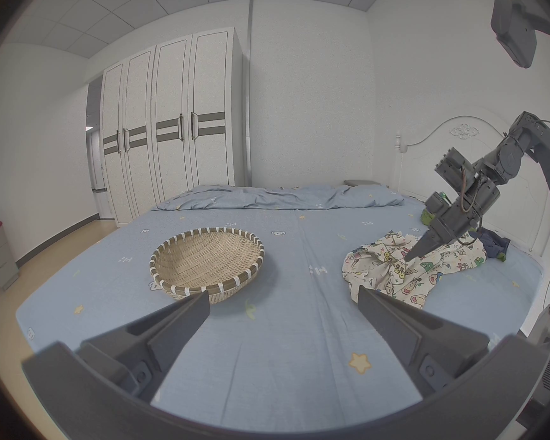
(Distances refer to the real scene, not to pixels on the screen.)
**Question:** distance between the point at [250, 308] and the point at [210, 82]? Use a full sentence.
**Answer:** Measured point to point, the point at [250, 308] and the point at [210, 82] are 160.4 centimeters apart.

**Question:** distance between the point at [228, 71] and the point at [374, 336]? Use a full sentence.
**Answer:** Measured point to point, the point at [228, 71] and the point at [374, 336] are 174.3 centimeters apart.

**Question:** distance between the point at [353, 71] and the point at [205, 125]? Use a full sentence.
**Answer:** Measured point to point, the point at [353, 71] and the point at [205, 125] are 181.5 centimeters apart.

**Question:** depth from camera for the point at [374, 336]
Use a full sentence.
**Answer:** Along the camera's viewing axis, the point at [374, 336] is 22.3 centimeters out.

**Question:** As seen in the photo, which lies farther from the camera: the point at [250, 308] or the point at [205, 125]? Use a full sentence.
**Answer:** From the camera's viewpoint, the farther of the point at [250, 308] and the point at [205, 125] is the point at [205, 125].

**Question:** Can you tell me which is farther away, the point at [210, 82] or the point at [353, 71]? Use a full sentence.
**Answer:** Comparing the point at [210, 82] with the point at [353, 71], the object at greater depth is the point at [353, 71].

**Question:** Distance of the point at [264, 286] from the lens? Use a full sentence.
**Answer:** In camera coordinates, the point at [264, 286] has a depth of 37.0 centimeters.

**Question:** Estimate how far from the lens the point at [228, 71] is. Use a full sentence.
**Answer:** From the viewpoint of this photo, the point at [228, 71] is 103.7 centimeters away.

